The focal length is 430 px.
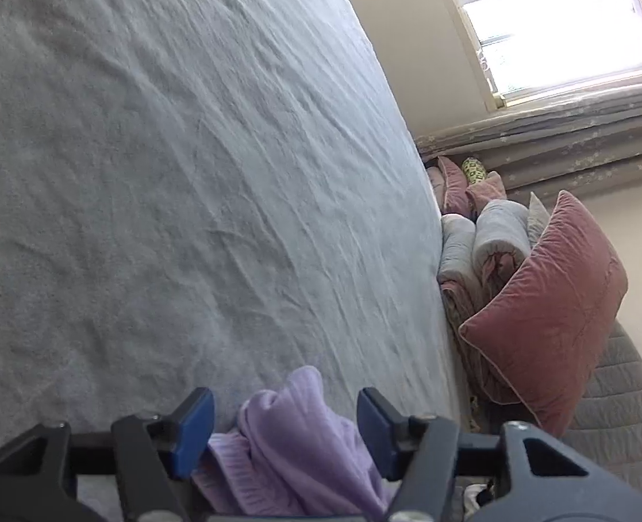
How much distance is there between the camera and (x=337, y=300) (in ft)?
1.353

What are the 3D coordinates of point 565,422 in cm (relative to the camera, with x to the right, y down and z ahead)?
(63.3, 39.4, 91.1)

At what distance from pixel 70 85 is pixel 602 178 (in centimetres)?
287.4

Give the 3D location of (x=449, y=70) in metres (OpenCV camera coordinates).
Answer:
(0.770, -1.128, 2.285)

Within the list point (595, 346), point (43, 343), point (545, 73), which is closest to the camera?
point (43, 343)

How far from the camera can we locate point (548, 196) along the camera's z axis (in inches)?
95.32

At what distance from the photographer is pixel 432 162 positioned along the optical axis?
240.4 centimetres

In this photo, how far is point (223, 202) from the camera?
0.271m

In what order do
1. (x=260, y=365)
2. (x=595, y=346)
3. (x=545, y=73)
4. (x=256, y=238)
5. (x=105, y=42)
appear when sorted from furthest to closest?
(x=545, y=73) > (x=595, y=346) > (x=256, y=238) > (x=260, y=365) > (x=105, y=42)

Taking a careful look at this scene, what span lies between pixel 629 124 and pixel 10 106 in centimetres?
286.2

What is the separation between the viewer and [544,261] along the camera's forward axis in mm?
1026

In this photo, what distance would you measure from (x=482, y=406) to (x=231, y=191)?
1175 millimetres

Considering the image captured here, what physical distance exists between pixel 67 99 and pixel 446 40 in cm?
252.9

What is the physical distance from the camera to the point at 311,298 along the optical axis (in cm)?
35.5

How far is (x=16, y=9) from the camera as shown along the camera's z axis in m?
0.140

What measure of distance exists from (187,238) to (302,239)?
0.154 meters

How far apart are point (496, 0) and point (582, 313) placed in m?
2.113

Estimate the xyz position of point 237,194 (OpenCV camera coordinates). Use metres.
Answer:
(-0.056, -0.046, 0.289)

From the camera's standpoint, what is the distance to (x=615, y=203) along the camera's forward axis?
2.217 meters

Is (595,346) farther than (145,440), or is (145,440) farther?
(595,346)

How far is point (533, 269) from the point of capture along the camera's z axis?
1018 mm

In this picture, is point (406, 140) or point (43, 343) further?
point (406, 140)

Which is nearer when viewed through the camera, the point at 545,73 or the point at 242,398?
the point at 242,398
